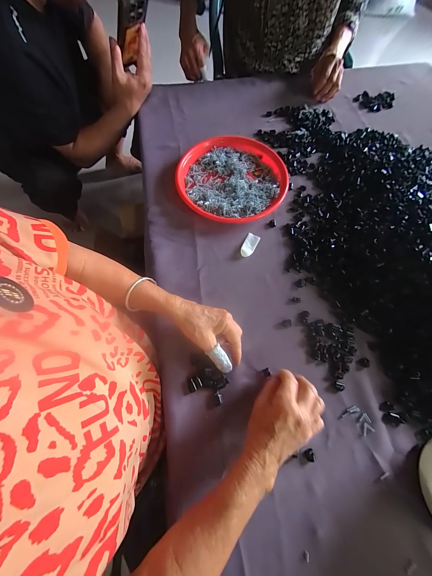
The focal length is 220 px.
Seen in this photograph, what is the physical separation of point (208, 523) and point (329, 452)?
0.649ft

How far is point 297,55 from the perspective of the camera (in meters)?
0.58

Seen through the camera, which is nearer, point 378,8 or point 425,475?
point 425,475

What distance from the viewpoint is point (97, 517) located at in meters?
0.17

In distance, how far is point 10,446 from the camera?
135 mm

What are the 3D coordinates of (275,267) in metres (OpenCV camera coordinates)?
(0.117, -0.040, 0.432)

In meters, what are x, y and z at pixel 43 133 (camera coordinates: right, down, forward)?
(-0.464, -0.415, 0.591)

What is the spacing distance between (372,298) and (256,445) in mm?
309

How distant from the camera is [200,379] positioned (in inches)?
13.87

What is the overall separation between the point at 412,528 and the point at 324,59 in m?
0.95

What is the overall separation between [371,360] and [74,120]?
2.823 ft

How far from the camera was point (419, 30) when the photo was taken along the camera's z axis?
4.990 feet

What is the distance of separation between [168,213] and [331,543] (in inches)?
22.90

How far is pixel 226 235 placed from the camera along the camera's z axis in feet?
1.48

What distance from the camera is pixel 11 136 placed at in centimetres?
61.8

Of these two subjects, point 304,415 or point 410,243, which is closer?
point 304,415

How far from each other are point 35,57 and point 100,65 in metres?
0.33

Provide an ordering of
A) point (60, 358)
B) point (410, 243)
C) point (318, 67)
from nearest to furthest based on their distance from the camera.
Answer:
point (60, 358), point (410, 243), point (318, 67)

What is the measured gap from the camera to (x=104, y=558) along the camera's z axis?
0.18 meters

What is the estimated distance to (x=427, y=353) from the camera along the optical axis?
34.3cm

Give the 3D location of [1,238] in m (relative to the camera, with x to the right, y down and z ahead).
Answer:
(-0.204, -0.047, 0.209)

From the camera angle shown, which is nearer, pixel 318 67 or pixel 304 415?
pixel 304 415

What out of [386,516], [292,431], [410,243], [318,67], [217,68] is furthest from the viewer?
[217,68]
